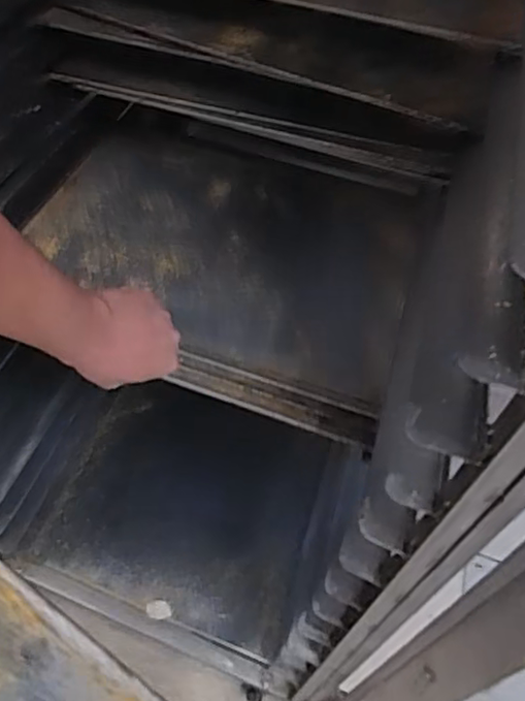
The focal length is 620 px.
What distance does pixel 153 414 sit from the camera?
3.795 feet

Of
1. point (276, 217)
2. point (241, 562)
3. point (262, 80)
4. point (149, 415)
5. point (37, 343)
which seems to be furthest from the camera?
point (149, 415)

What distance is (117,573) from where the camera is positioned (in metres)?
0.971

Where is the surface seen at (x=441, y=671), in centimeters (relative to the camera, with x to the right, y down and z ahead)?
(14.4, 26.0, 56.1)

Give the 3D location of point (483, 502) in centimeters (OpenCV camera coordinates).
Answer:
(12.4, 8.4, 37.8)

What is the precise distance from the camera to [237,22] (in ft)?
1.983

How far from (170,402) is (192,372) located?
0.589 metres

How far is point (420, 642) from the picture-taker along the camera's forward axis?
551 millimetres

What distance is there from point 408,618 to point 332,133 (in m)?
0.441

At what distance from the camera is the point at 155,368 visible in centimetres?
55.9

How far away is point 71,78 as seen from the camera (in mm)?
617

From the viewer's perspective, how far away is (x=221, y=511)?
105.3 cm

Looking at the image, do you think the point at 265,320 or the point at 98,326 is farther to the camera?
the point at 265,320

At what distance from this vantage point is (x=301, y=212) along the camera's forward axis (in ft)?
2.605

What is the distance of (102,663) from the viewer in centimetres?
48.4

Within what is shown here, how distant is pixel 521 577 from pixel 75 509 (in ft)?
2.548

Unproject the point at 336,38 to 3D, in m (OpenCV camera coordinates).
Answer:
(0.076, -0.317, 0.602)

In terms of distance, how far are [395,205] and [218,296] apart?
1.199 feet

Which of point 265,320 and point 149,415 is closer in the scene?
point 265,320

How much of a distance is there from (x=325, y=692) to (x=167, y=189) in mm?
649

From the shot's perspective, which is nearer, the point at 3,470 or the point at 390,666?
the point at 390,666

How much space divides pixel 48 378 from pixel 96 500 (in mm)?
288

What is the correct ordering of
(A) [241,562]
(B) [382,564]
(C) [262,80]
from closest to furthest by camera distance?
(B) [382,564]
(C) [262,80]
(A) [241,562]
